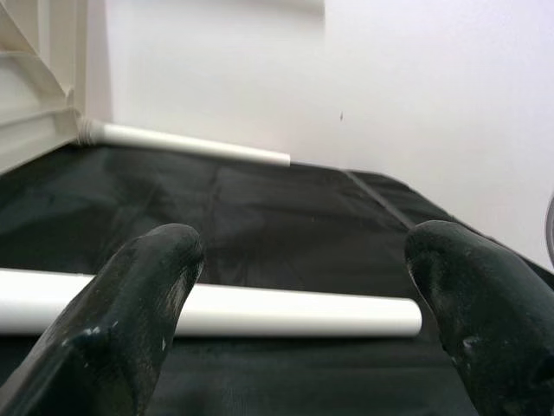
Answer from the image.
Is the point at [237, 183] or is the point at [86, 102] the farther one from the camera?
The point at [86, 102]
What's the camera depth reading for the point at [384, 360], in inches? A rough figure will do.
10 inches
Say the depth of the point at [63, 36]. Give it in inches. A rough figure will do.
20 inches
Range to the point at [235, 222], in inches? A rough figure will do.
15 inches
Need to know the nearer one: the point at [90, 50] or the point at [150, 197].
The point at [150, 197]
Distance, the point at [150, 197] to the point at [86, 102], in inches? A rough figure will do.
14 inches
Judging from the image, how far is the point at [90, 50] from the point at [237, 183], in inches? A rough figure will do.
15 inches
